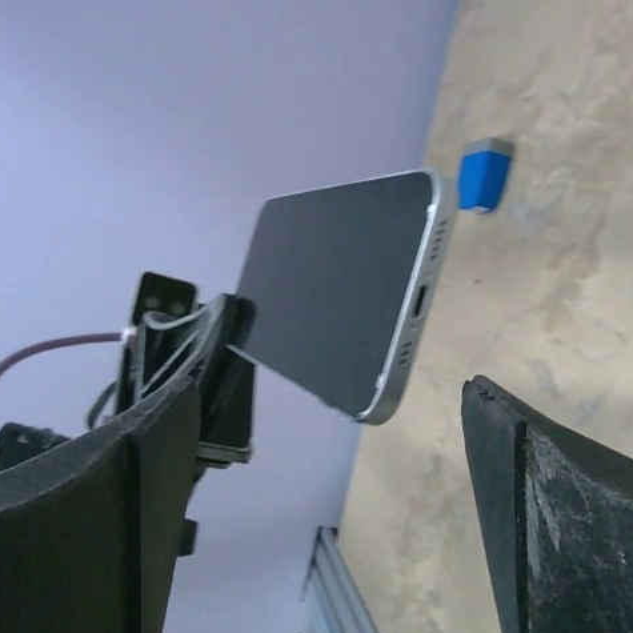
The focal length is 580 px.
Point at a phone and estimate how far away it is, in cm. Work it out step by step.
Position in the image: (344, 260)
Edge pixels: (306, 389), (367, 180)
Apparent span = sqrt((367 - 306)^2 + (389 - 180)^2) = 218 px
Actual span: about 6.7 cm
Depth = focal length * actual span / apparent span = 580 * 6.7 / 218 = 17.8 cm
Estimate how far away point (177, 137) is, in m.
0.575
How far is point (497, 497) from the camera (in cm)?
11.8
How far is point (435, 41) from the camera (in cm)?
61.6
